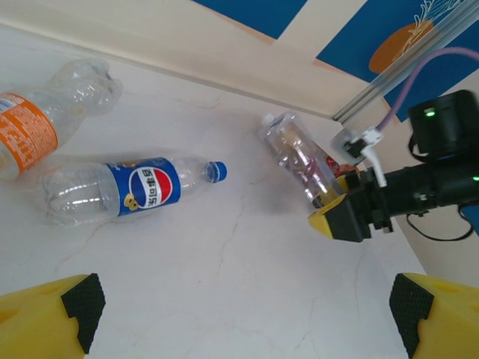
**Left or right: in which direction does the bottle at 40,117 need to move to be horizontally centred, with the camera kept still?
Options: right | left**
right

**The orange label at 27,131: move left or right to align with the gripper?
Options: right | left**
right

